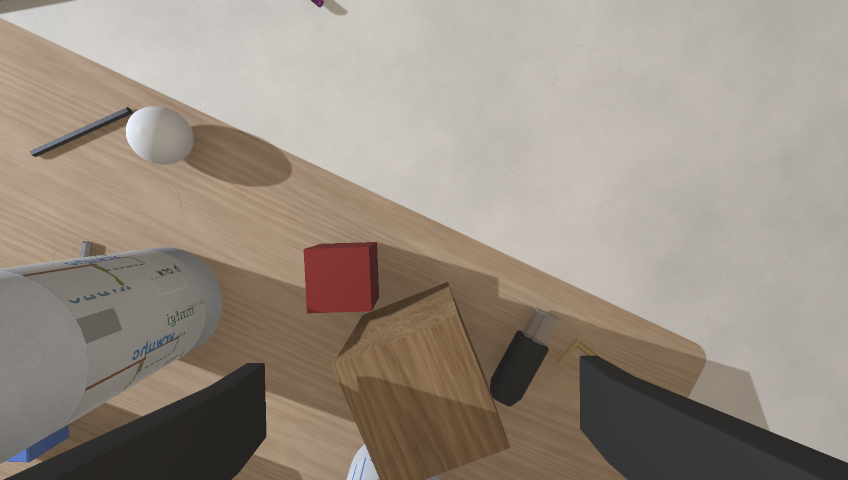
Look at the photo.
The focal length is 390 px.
sideways and up-down TCP shift to the point at [623, 5] ... 10 cm to the right and 16 cm up
shift to point the jaws at the ball ... 12 cm to the left and 9 cm up
the cube at pixel [341, 277] left/right of gripper ... left
the ball offset from the gripper tips along pointing direction ... 5 cm
gap fingertips the bottle at pixel [94, 333] ... 11 cm
the hex key left or right of hand ... right
